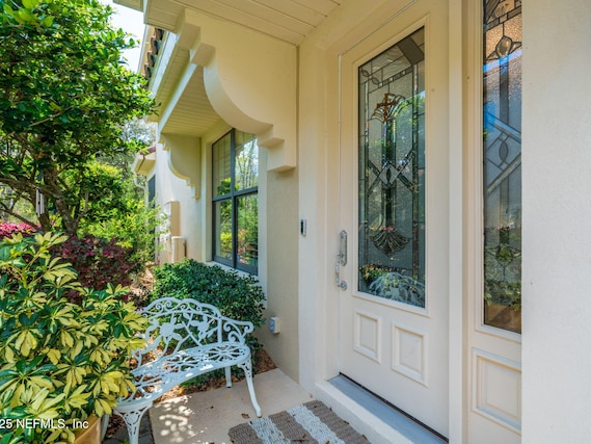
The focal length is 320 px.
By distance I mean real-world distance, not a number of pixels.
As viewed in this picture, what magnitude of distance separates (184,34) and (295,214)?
1.61 m

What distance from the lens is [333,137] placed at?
242cm

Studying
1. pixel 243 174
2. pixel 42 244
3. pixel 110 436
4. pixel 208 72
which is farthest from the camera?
pixel 243 174

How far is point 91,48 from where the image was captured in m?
2.63

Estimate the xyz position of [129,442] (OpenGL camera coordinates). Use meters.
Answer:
(-0.97, -1.29, -1.92)

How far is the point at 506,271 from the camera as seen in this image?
146 centimetres

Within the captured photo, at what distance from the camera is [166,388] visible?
75.6 inches

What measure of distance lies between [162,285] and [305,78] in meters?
2.77

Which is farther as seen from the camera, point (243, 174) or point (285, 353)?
point (243, 174)

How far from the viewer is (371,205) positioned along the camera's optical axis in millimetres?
2192

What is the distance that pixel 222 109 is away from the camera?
2.54 m

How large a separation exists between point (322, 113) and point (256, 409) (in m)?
2.16

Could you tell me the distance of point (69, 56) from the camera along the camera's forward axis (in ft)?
8.35

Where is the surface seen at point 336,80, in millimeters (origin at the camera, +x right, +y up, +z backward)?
(312, 1077, -2431)

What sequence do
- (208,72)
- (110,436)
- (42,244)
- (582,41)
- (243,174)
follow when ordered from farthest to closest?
1. (243,174)
2. (208,72)
3. (110,436)
4. (42,244)
5. (582,41)

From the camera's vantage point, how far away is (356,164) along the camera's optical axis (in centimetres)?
230

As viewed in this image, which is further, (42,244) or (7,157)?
(7,157)

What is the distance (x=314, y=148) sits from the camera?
2.42m

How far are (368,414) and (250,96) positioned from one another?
235cm

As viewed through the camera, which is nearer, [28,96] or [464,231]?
[464,231]

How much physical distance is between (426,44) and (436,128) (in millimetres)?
500

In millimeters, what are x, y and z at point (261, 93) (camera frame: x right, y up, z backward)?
(-265, 1011, -2524)

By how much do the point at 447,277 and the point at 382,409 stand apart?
96 cm
